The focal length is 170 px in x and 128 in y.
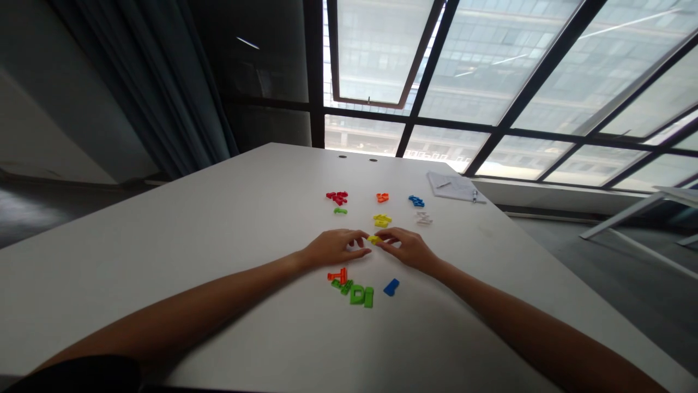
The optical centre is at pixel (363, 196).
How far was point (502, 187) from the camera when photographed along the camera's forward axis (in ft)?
5.503

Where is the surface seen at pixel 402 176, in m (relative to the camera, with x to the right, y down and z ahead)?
(0.206, -0.139, 0.899)

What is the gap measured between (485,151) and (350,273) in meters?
1.966

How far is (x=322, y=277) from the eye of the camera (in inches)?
13.22

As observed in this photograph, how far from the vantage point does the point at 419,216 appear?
1.864 feet

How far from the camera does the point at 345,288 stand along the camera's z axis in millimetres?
322

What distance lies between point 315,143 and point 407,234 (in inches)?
65.56

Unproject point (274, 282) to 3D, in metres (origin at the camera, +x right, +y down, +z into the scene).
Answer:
(-0.153, 0.199, 0.296)

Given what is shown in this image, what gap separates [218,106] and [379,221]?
1.816 metres

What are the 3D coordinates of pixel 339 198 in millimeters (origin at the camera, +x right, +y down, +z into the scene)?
(-84, 11, 599)

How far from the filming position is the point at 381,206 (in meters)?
0.626

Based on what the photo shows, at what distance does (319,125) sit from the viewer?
152.4 centimetres

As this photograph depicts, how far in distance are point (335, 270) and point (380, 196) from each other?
0.387 metres

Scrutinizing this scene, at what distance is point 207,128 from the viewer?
1.423m

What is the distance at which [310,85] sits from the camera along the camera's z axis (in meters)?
1.331

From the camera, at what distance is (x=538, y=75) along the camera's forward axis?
119.8 cm
